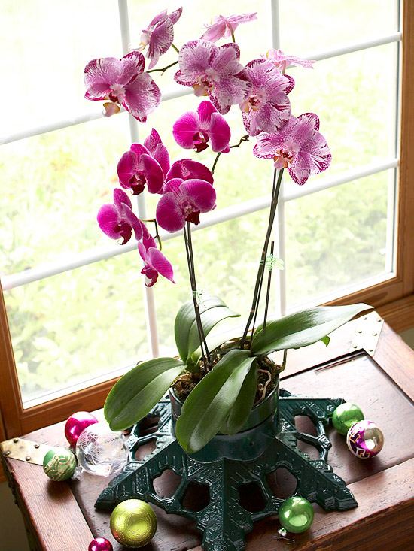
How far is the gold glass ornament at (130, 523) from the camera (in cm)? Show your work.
Edge pixels: (133, 498), (133, 548)
True span ≈ 6.6 cm
Span in pixels = 548 − 498 = 50 px
Focal length ≈ 810 px
Distance from the camera = focal length × true span ÷ span in pixels = 810 × 6.6 ÷ 50 = 106.9 cm
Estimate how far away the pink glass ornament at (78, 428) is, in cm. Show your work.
Edge pixels: (91, 413), (66, 440)
True span ≈ 5.6 cm
Span in pixels = √((91 − 66)² + (440 − 413)²) = 37 px
Distance from the camera = focal length × true span ÷ span in pixels = 810 × 5.6 ÷ 37 = 122.6 cm
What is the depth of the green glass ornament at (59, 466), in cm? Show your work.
Edge pixels: (42, 464), (77, 464)
True span ≈ 5.1 cm
Span in pixels = 77 − 42 = 35 px
Distance from the camera = focal length × true span ÷ span in pixels = 810 × 5.1 ÷ 35 = 118.0 cm
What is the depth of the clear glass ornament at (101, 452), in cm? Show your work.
Edge pixels: (104, 421), (103, 477)
True span ≈ 8.3 cm
Span in pixels = √((104 − 103)² + (477 − 421)²) = 56 px
Distance from the camera = focal length × true span ÷ span in pixels = 810 × 8.3 ÷ 56 = 120.1 cm
